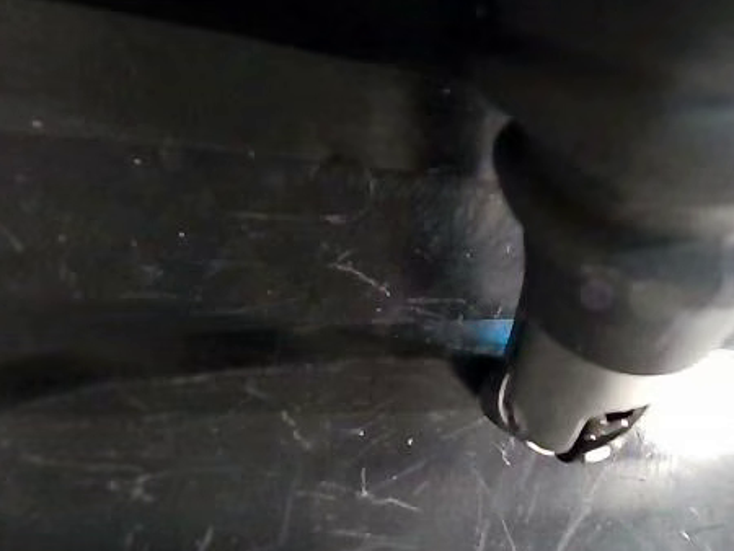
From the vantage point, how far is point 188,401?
10.4 cm

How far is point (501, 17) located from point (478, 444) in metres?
0.080

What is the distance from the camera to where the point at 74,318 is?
0.335ft

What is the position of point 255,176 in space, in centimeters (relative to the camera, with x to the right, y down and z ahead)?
(-2.0, -1.8, 9.6)

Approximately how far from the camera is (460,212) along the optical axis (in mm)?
96

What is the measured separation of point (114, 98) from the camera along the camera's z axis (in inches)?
3.57

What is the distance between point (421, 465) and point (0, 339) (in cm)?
8.2

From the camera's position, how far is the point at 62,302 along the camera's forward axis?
101mm

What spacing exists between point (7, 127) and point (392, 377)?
79 mm

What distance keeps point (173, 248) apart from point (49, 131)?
0.027 metres

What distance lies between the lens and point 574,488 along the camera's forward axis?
10.5 centimetres

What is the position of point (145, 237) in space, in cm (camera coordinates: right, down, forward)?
(-4.0, -0.7, 9.8)

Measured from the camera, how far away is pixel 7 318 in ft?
0.332

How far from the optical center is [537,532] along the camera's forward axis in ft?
0.346

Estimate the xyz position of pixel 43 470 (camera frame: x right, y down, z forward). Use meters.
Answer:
(-0.061, 0.037, 0.105)

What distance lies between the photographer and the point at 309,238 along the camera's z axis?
0.320 feet

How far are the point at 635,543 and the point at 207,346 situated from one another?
0.348 feet
